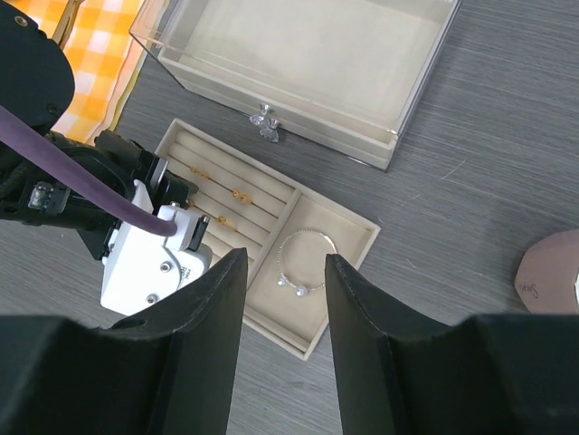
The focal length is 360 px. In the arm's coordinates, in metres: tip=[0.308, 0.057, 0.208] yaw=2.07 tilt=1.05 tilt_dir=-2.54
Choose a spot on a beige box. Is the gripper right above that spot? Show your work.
Beige box: at (280, 207)
Going straight down, the gripper lands at: (321, 270)
Offset right in the image ≈ -0.037 m
Offset up in the image ≈ 0.058 m
Image right, in the arm's axes = (cos(yaw), sin(yaw)) = (cos(2.07), sin(2.07)) = (-0.479, 0.878)
Image up, in the arm's axes = (-sin(yaw), cos(yaw)) = (-0.878, -0.479)
Move = offset right × image right + offset up × image up = -0.037 × (-0.479, 0.878) + 0.058 × (-0.878, -0.479) = (-0.033, -0.060) m
New position = tip + move = (0.308, 0.057) + (-0.033, -0.060) = (0.275, -0.003) m
Length of the move = √((-0.033)² + (-0.060)²) = 0.068 m
Lined up (within 0.02 m)? 0.068 ≥ 0.02, so no
